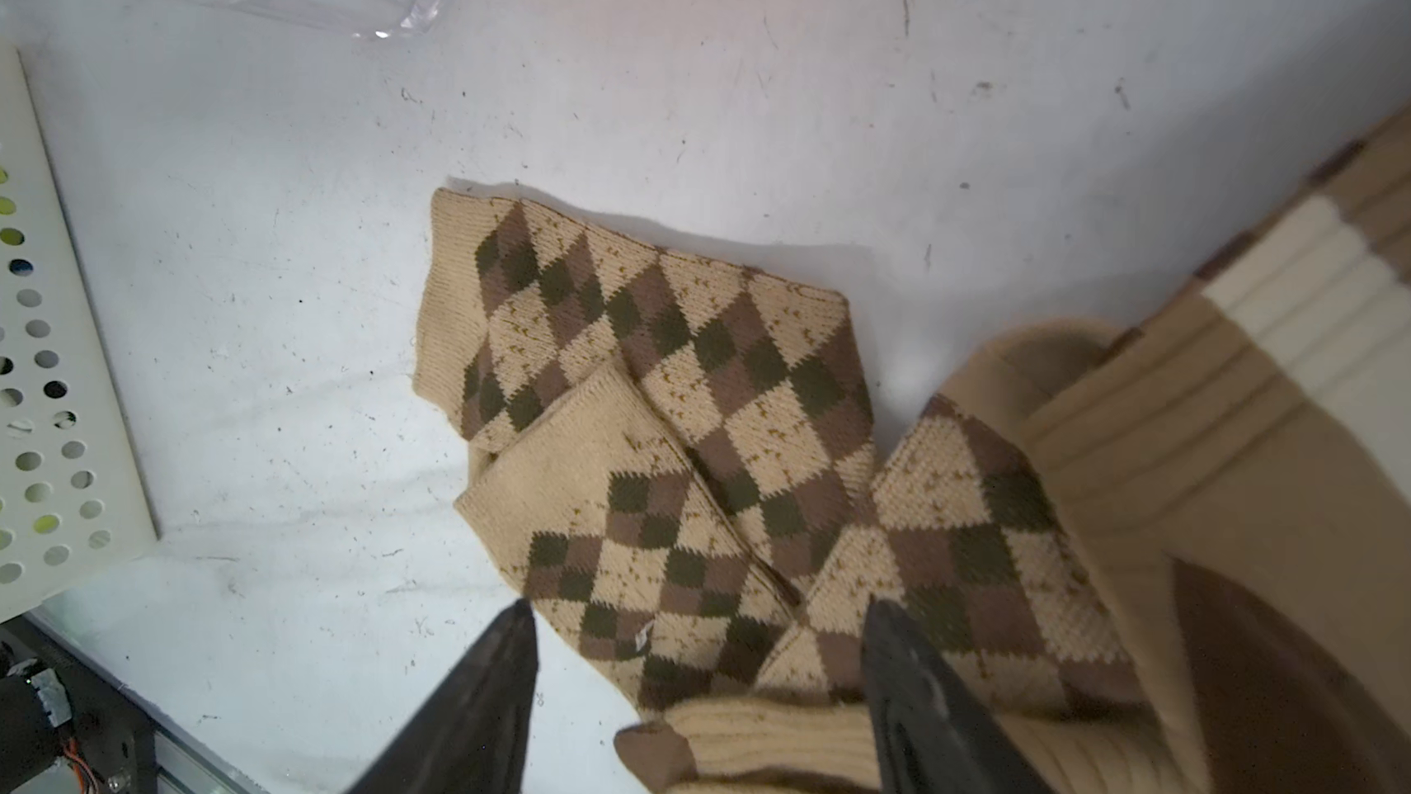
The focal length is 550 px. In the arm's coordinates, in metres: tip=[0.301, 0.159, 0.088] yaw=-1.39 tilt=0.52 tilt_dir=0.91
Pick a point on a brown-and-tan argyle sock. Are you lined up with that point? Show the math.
Brown-and-tan argyle sock: pixel (604, 531)
Spot straight below the gripper: (780, 494)
Gap right in the image ≈ -0.056 m
Gap up in the image ≈ -0.019 m
Image right, in the arm's axes = (cos(yaw), sin(yaw)) = (cos(-1.39), sin(-1.39)) = (0.180, -0.984)
Image up, in the arm's axes = (-sin(yaw), cos(yaw)) = (0.984, 0.180)
Move = gap right × image right + gap up × image up = -0.056 × (0.180, -0.984) + (-0.019) × (0.984, 0.180) = (-0.029, 0.052) m
Goal = tip + move = (0.301, 0.159) + (-0.029, 0.052) = (0.272, 0.211) m
Distance to move = √((-0.029)² + 0.052²) = 0.060 m
Lined up (within 0.02 m)? 0.060 ≥ 0.02, so no
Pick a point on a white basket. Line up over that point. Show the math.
White basket: pixel (38, 514)
Spot straight below the gripper: (780, 494)
Gap right in the image ≈ -0.351 m
Gap up in the image ≈ -0.053 m
Image right, in the arm's axes = (cos(yaw), sin(yaw)) = (cos(-1.39), sin(-1.39)) = (0.180, -0.984)
Image up, in the arm's axes = (-sin(yaw), cos(yaw)) = (0.984, 0.180)
Move = gap right × image right + gap up × image up = -0.351 × (0.180, -0.984) + (-0.053) × (0.984, 0.180) = (-0.115, 0.336) m
Goal = tip + move = (0.301, 0.159) + (-0.115, 0.336) = (0.186, 0.495) m
Distance to move = √((-0.115)² + 0.336²) = 0.355 m
Lined up before moving (within 0.02 m)? 0.355 ≥ 0.02, so no
